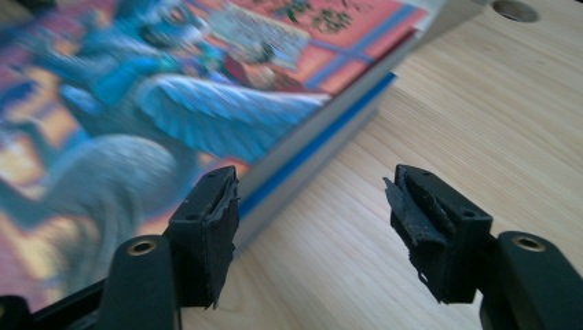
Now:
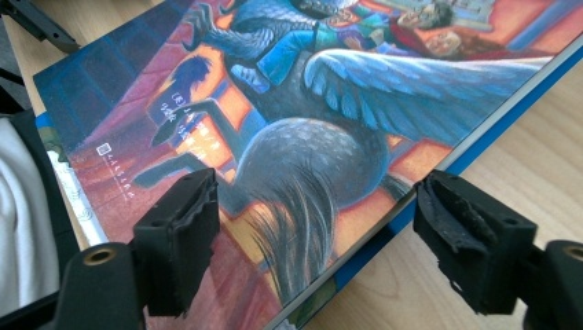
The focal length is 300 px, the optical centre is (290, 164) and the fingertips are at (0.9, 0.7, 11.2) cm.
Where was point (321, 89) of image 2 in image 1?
[153, 111]
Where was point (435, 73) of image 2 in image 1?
[250, 102]
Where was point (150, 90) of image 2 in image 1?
out of view
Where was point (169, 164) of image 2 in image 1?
out of view
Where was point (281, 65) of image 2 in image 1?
[118, 89]
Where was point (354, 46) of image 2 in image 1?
[190, 74]
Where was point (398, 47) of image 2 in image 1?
[226, 77]
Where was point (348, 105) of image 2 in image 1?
[174, 126]
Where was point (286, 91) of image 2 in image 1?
[118, 112]
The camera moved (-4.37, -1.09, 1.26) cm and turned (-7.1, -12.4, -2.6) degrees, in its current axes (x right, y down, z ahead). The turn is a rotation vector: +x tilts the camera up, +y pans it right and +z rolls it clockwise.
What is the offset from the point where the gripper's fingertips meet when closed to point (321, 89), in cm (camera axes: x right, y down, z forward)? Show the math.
In image 1: (153, 111)
Lens distortion: small
Corrected for the turn = (153, 111) rotated by (7.1, 12.4, 2.6) degrees = (226, 72)
Shift in x = 226 − 321 = -95 px
Pixels from centre = 226 − 290 = -64 px
Depth = (focal length × move right − pixels from centre × move ahead) ÷ shift = (300 × (-4.37) − (-64) × 1.26) ÷ (-95) = (-1311 − (-80.64)) ÷ (-95) = -1230.36 ÷ (-95) = 13.0 cm
Right of the camera = (x − centre x) × depth ÷ focal length = (321 − 290) × 13.0 ÷ 300 = 1.3 cm
Down from the camera = (y − centre y) × depth ÷ focal length = (89 − 164) × 13.0 ÷ 300 = -3.2 cm
Offset = (right, down, depth) − fingertips = (1.3, -3.2, 13.0) − (0.9, 0.7, 11.2) = (0.4, -3.9, 1.8) cm
Between the fingers? no
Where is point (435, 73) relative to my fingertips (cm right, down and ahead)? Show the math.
In image 1: (250, 102)
Lens distortion: small
Corrected for the turn = (250, 102) rotated by (7.1, 12.4, 2.6) degrees = (319, 62)
Shift in x = 319 − 435 = -116 px
Pixels from centre = 319 − 290 = 29 px
Depth = (focal length × move right − pixels from centre × move ahead) ÷ shift = (300 × (-4.37) − 29 × 1.26) ÷ (-116) = (-1311 − 36.54) ÷ (-116) = -1347.54 ÷ (-116) = 11.6 cm
Right of the camera = (x − centre x) × depth ÷ focal length = (435 − 290) × 11.6 ÷ 300 = 5.6 cm
Down from the camera = (y − centre y) × depth ÷ focal length = (73 − 164) × 11.6 ÷ 300 = -3.5 cm
Offset = (right, down, depth) − fingertips = (5.6, -3.5, 11.6) − (0.9, 0.7, 11.2) = (4.7, -4.2, 0.4) cm
Between the fingers? no
